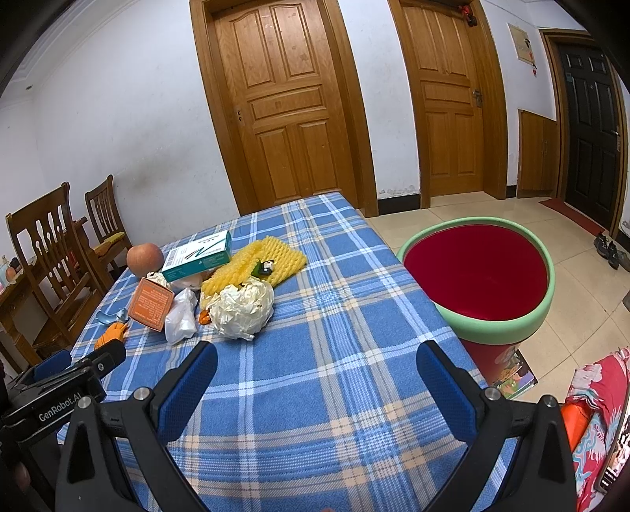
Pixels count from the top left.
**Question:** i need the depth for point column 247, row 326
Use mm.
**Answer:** Approximately 200 mm.

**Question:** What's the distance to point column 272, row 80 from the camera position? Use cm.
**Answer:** Approximately 128.9 cm.

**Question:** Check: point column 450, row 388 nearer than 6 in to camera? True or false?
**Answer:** True.

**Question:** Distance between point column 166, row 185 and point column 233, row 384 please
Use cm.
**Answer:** Approximately 174.6 cm.

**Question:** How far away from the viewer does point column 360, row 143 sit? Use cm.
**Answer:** Approximately 140.9 cm.

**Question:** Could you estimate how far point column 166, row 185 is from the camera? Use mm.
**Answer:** Approximately 1411 mm.

